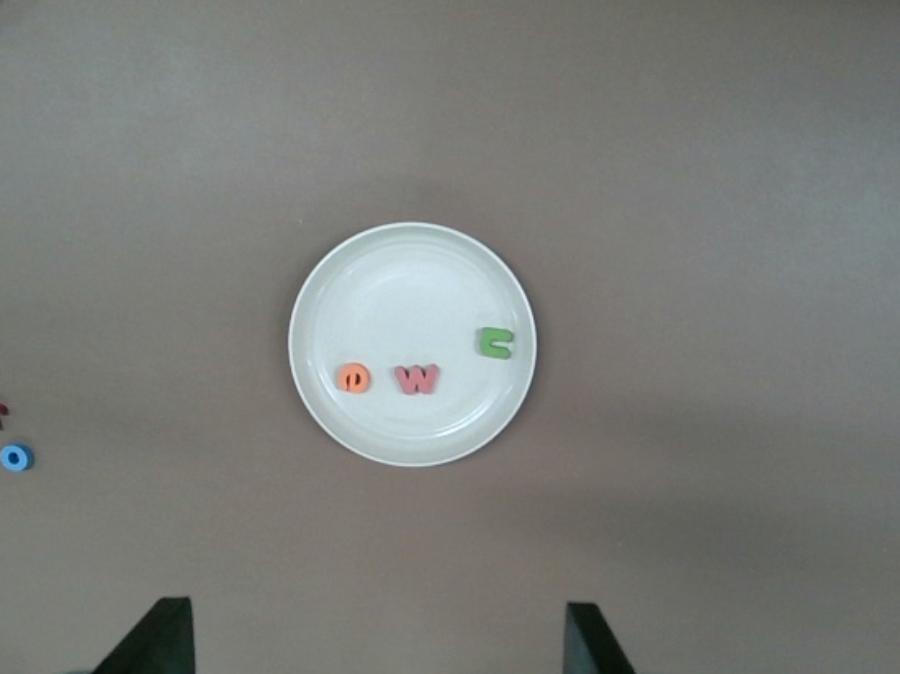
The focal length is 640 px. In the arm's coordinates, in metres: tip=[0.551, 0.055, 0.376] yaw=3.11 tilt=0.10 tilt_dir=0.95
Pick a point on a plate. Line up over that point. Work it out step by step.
Plate: pixel (413, 342)
Spot straight below the gripper: (434, 366)
Error right in the image ≈ -0.018 m
Error up in the image ≈ 0.019 m
Image right, in the arm's axes = (cos(yaw), sin(yaw)) = (cos(3.11), sin(3.11)) = (-1.000, 0.032)
Image up, in the arm's axes = (-sin(yaw), cos(yaw)) = (-0.032, -1.000)
Move = error right · image right + error up · image up = -0.018 · (-1.000, 0.032) + 0.019 · (-0.032, -1.000) = (0.017, -0.020) m
Target = tip + move = (0.551, 0.055) + (0.017, -0.020) = (0.568, 0.035) m
Distance to move = √(0.017² + (-0.020)²) = 0.026 m
Lined up before moving (within 0.02 m)? 0.026 ≥ 0.02, so no
